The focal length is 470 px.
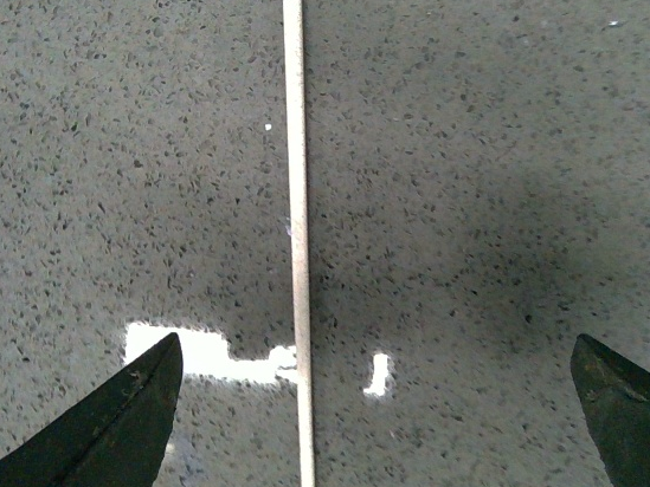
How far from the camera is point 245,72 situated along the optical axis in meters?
0.178

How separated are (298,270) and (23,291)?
107mm

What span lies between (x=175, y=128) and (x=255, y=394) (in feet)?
0.346

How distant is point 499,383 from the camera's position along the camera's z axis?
0.581 ft

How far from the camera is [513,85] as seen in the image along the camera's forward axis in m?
0.176

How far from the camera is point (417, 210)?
6.97 inches

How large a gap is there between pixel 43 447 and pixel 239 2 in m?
0.164

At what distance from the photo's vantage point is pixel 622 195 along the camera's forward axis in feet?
0.574

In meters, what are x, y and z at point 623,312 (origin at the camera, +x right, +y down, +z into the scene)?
(0.113, 0.026, 0.176)

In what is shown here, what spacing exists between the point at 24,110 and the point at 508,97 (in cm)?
18.4

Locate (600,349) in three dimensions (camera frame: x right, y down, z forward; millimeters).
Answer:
(54, 21, 91)

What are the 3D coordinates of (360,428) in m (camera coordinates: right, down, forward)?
(0.013, 0.070, 0.178)

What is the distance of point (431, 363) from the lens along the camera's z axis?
0.582 feet

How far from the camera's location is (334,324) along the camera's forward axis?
0.178 meters

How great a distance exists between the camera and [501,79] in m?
0.176

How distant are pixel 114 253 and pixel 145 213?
1.9 centimetres

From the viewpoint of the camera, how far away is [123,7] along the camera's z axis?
179mm
